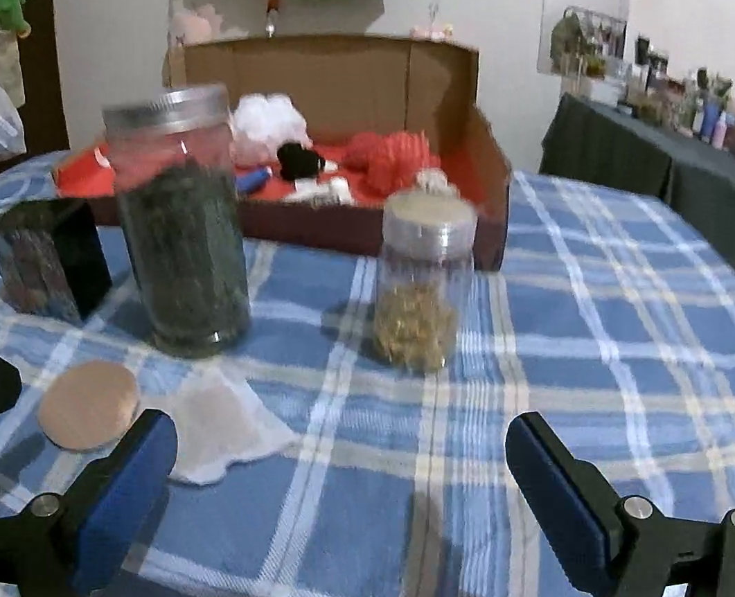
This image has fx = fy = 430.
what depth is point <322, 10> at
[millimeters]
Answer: ~1083 millimeters.
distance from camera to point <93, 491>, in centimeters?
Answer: ~6.6 centimeters.
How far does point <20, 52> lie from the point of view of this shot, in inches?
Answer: ~37.7 inches.
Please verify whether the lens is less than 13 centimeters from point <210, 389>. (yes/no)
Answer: No.
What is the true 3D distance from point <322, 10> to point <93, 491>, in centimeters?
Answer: ~137.1 centimeters.
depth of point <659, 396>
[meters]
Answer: ~0.188 meters.
